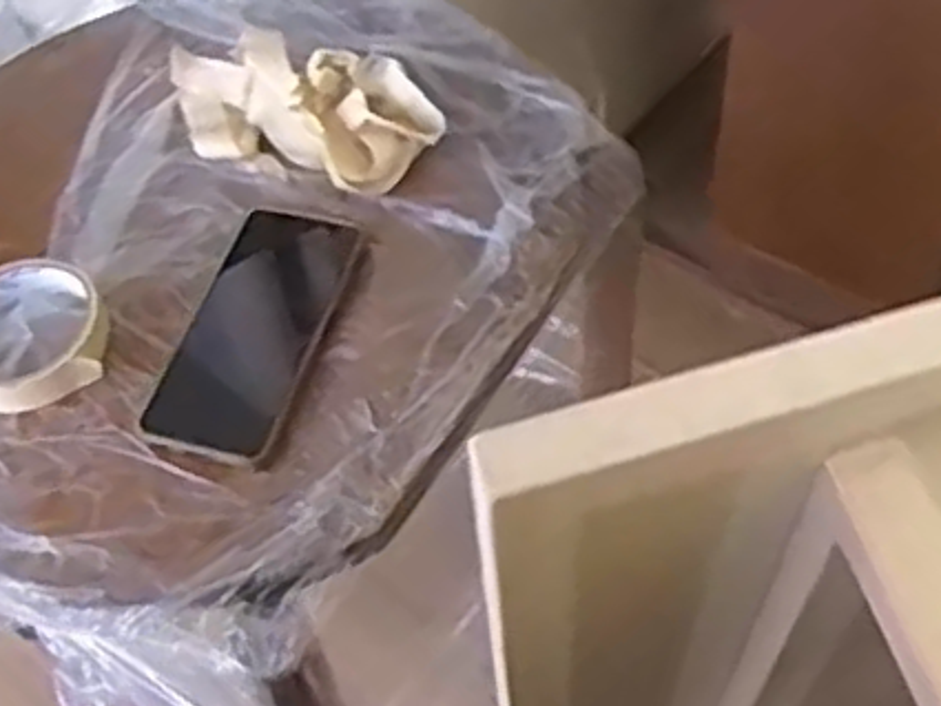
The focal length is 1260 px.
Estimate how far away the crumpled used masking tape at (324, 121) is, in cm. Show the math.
Edge pixels: (170, 69), (445, 132)
Actual size: about 16.9 cm
Apparent size = sqrt((445 - 170)^2 + (132 - 69)^2) = 282 px
Depth = focal length * actual size / apparent size = 1260 * 16.9 / 282 = 75.5 cm
